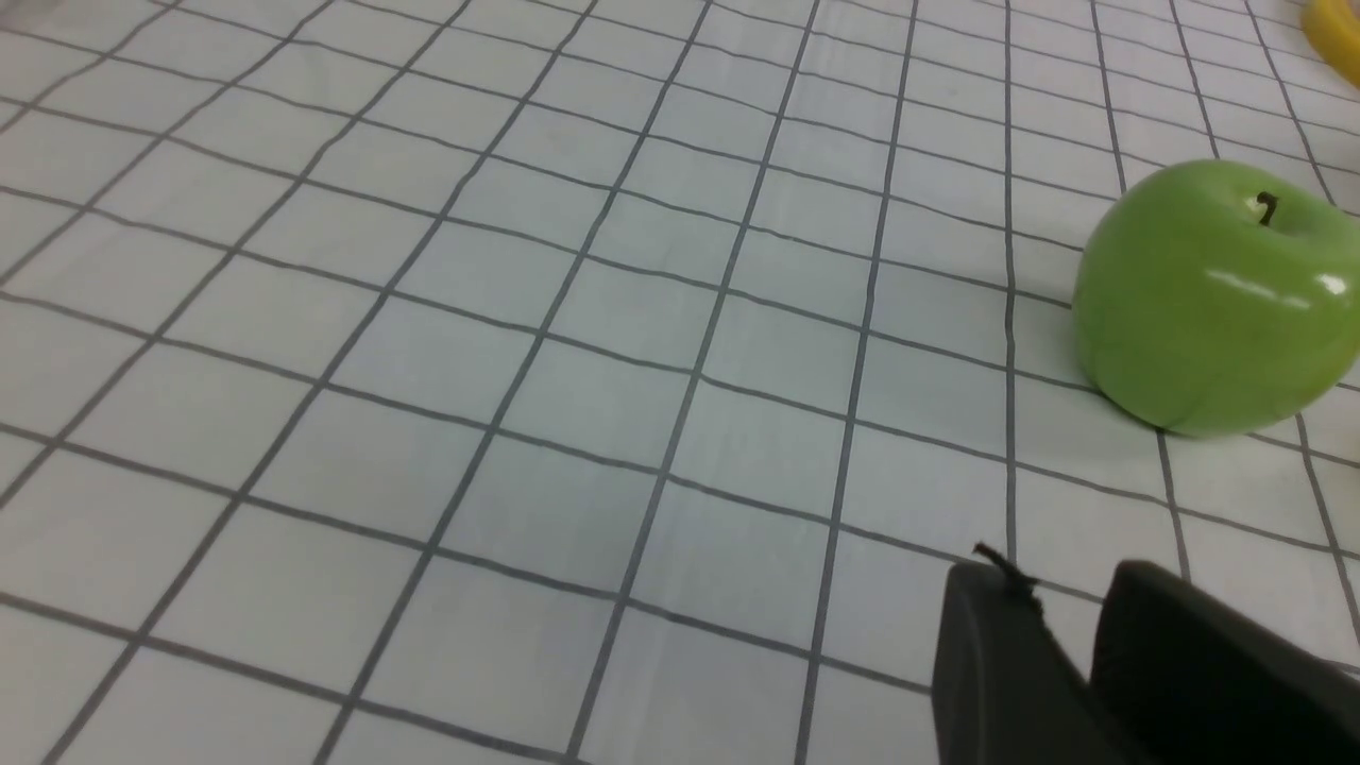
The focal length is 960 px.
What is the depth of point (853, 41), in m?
0.44
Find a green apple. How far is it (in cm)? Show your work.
Position in the image: (1216, 306)
Edges: (1216, 160), (1216, 434)
Size in the image = 434 - 160 = 274 px
Actual size ≈ 8.0 cm
Depth = focal length × actual size / size in the image = 960 × 8.0 / 274 = 28.0 cm
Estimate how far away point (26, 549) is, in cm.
21.1
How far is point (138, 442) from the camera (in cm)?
23.4
